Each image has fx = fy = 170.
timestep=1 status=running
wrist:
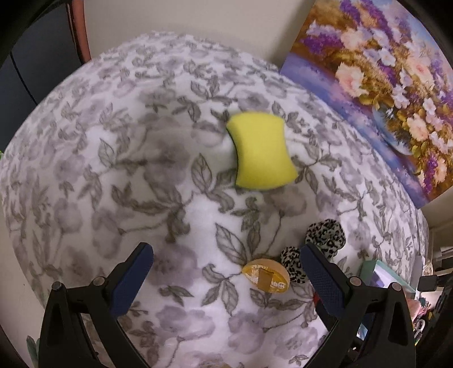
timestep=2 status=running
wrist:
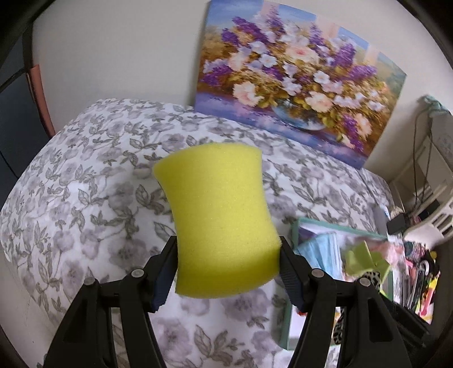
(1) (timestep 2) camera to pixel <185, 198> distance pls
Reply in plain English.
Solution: About 9.8 cm.
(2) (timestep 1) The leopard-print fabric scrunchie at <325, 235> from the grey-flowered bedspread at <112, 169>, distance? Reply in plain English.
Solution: That's roughly 28.3 cm.
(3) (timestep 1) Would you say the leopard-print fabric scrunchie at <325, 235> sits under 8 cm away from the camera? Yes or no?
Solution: no
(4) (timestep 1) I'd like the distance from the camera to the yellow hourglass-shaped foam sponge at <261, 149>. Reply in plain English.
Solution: Around 19.7 cm.
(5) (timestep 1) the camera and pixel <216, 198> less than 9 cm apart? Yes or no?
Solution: no
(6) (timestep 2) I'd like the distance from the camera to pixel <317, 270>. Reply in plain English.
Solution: Roughly 7.3 cm.
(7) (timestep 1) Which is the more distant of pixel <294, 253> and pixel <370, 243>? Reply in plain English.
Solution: That would be pixel <370, 243>.
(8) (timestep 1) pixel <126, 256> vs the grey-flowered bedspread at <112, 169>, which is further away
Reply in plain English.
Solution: Probably the grey-flowered bedspread at <112, 169>.
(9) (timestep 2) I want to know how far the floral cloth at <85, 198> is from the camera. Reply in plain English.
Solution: It's roughly 28.3 cm from the lens.
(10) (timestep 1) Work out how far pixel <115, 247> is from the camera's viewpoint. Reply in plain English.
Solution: Approximately 16.8 cm.
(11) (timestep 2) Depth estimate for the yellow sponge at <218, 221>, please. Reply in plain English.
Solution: Approximately 9.5 cm.
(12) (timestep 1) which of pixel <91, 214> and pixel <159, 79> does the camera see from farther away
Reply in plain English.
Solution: Pixel <159, 79> sits farther back.
